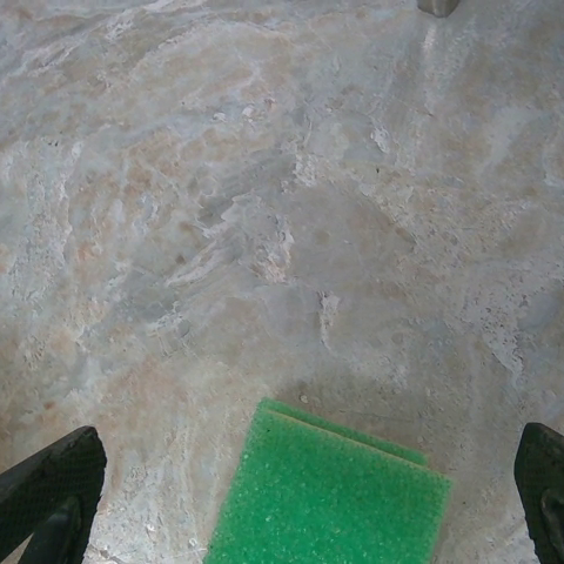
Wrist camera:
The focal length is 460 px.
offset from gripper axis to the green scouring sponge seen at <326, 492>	right 6 millimeters, down 53 millimeters
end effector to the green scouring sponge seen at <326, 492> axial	33 millimeters
